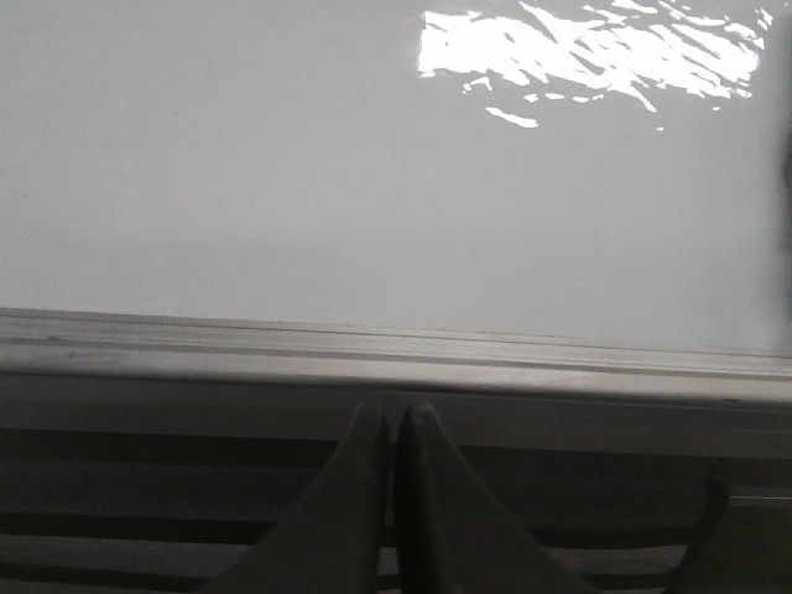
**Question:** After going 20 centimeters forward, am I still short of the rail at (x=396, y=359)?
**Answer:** No.

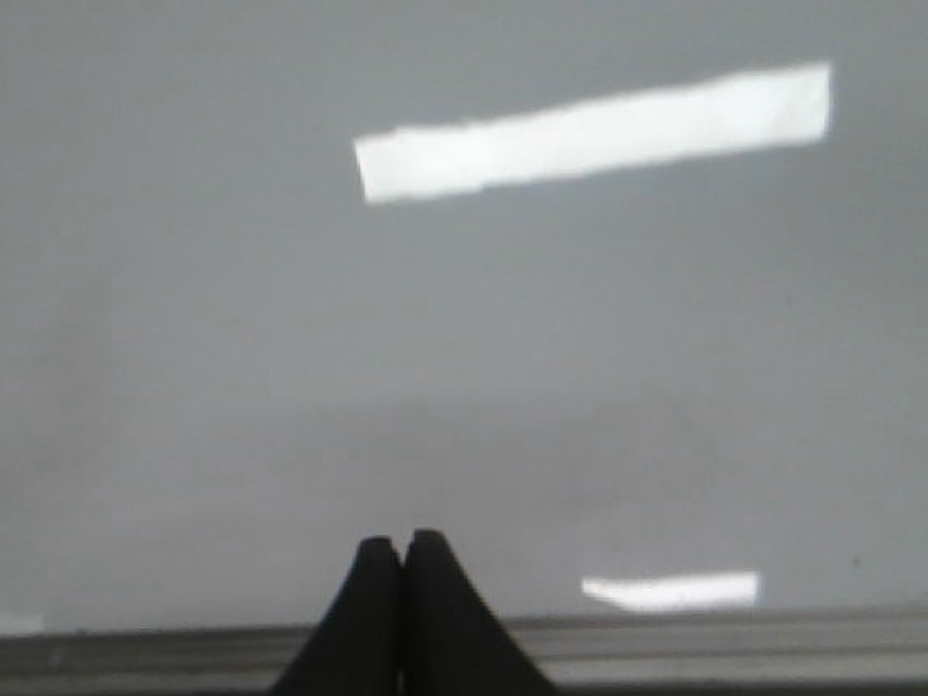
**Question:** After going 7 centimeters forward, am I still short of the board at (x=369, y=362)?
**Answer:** Yes.

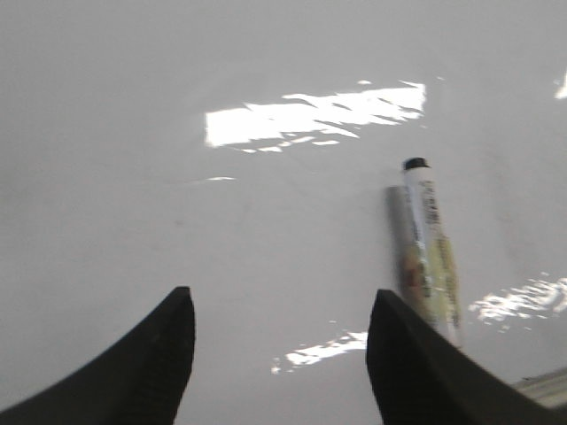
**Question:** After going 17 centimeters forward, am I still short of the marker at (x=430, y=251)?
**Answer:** No.

